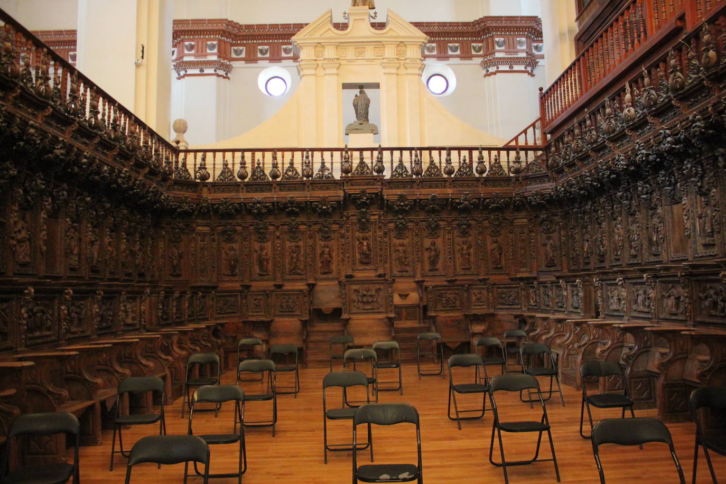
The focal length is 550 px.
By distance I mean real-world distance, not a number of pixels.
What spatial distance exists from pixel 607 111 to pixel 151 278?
32.5ft

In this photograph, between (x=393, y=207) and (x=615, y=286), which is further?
(x=393, y=207)

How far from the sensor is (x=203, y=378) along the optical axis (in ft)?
26.4

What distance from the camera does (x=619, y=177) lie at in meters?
10.0

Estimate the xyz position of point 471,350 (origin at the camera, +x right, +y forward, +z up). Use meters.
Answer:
(2.42, 12.23, -2.43)

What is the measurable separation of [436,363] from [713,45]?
724cm

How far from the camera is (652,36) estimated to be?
9531 mm

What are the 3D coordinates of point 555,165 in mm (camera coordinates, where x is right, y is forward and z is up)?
(4493, 12734, 1781)

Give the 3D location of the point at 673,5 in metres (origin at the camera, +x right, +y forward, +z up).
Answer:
(5.28, 9.27, 4.01)

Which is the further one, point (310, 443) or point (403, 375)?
point (403, 375)

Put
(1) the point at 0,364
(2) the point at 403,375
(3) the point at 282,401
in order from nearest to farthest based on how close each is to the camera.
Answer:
(1) the point at 0,364
(3) the point at 282,401
(2) the point at 403,375

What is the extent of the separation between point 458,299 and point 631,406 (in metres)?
6.75

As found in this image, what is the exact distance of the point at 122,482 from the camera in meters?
4.83

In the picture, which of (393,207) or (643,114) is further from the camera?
(393,207)

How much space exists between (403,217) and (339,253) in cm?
181

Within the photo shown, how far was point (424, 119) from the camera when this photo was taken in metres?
16.3

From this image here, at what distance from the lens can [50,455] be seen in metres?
5.10

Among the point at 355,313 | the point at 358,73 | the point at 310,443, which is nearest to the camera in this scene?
the point at 310,443

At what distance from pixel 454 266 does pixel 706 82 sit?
725 cm

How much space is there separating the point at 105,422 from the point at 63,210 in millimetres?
3602

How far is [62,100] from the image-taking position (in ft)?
26.9

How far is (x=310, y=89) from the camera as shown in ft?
52.7

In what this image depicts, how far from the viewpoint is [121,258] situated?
10438 mm
